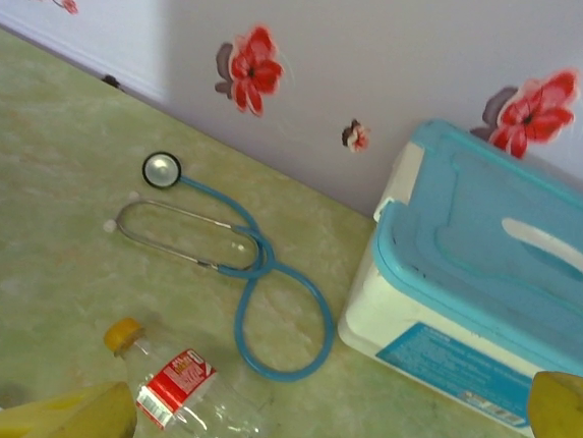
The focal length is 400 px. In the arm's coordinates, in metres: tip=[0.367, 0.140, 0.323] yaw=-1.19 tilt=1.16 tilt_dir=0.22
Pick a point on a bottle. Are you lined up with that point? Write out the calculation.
Bottle: pixel (181, 393)
Spot straight below the gripper: below the picture
Offset right in the picture ≈ -0.037 m
Offset up in the picture ≈ 0.076 m
Picture right, in the arm's axes = (cos(yaw), sin(yaw)) = (cos(-1.19), sin(-1.19)) = (0.372, -0.928)
Picture up, in the arm's axes = (-sin(yaw), cos(yaw)) = (0.928, 0.372)
Move = offset right × picture right + offset up × picture up = -0.037 × (0.372, -0.928) + 0.076 × (0.928, 0.372) = (0.057, 0.063) m
New position = tip + move = (0.367, 0.140) + (0.057, 0.063) = (0.424, 0.203) m
Distance to move = √(0.057² + 0.063²) = 0.085 m
Lined up (within 0.02 m)? 0.085 ≥ 0.02, so no
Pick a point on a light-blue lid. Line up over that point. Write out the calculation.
Light-blue lid: pixel (493, 244)
Spot straight below the gripper: below the picture
Offset right in the picture ≈ 0.199 m
Offset up in the picture ≈ 0.187 m
Picture right, in the arm's axes = (cos(yaw), sin(yaw)) = (cos(-1.19), sin(-1.19)) = (0.372, -0.928)
Picture up, in the arm's axes = (-sin(yaw), cos(yaw)) = (0.928, 0.372)
Move = offset right × picture right + offset up × picture up = 0.199 × (0.372, -0.928) + 0.187 × (0.928, 0.372) = (0.248, -0.115) m
New position = tip + move = (0.367, 0.140) + (0.248, -0.115) = (0.615, 0.025) m
Distance to move = √(0.248² + (-0.115)²) = 0.273 m
Lined up to begin with (within 0.02 m)? 0.273 ≥ 0.02, so no
